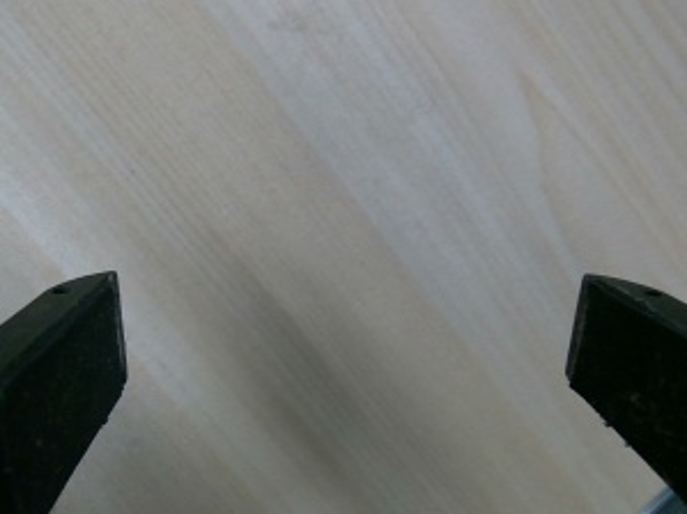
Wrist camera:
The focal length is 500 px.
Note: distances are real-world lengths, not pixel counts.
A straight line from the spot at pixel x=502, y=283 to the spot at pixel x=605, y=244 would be 4 cm long.
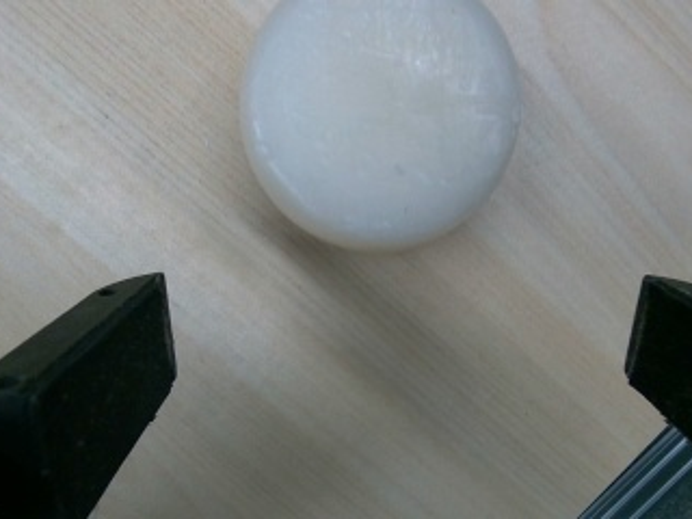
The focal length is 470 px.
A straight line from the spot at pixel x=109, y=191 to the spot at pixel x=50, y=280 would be 3 cm long.
